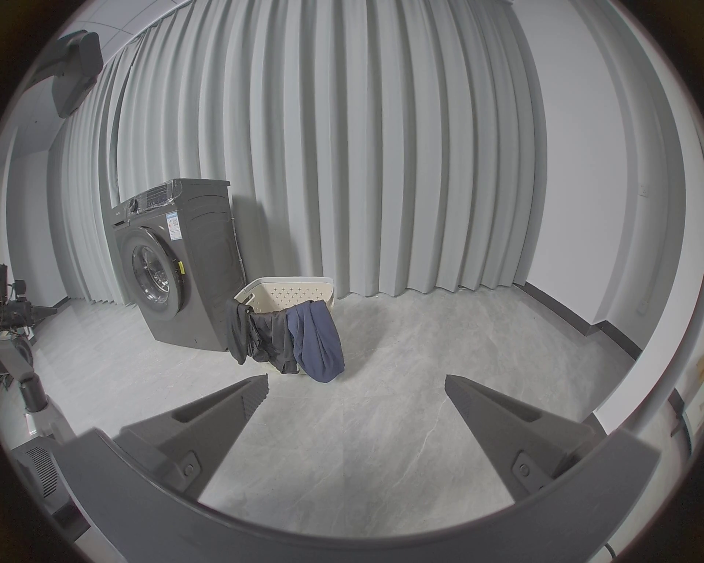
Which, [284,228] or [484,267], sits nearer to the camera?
[284,228]

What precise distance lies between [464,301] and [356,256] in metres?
0.849

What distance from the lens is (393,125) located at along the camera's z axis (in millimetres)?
910

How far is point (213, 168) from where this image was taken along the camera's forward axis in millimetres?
946

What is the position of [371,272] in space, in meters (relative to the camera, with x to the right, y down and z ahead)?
(0.130, -0.058, 1.292)

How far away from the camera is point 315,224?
1163 millimetres

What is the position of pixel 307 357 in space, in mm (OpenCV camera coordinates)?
(-149, 253, 600)

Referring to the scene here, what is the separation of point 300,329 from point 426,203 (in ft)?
3.463

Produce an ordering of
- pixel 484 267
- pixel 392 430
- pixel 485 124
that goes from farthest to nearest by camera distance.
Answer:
pixel 484 267 → pixel 485 124 → pixel 392 430

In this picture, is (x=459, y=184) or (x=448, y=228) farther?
(x=448, y=228)

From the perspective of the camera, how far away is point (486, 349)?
81.7 centimetres

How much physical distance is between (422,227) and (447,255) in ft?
0.956

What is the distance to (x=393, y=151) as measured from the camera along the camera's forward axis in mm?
980

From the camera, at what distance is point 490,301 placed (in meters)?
1.244

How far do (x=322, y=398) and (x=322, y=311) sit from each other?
1.156 feet

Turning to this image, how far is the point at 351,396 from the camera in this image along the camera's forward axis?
0.659 m

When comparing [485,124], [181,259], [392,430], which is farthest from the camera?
[485,124]

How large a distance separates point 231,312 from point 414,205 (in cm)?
118.1

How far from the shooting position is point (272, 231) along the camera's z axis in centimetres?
112.4

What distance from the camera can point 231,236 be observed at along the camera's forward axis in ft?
3.077

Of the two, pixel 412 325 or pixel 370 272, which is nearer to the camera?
pixel 412 325

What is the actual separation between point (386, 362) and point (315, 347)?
1.239 feet

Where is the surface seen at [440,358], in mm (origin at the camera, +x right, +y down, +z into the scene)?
(411, 361, 808)
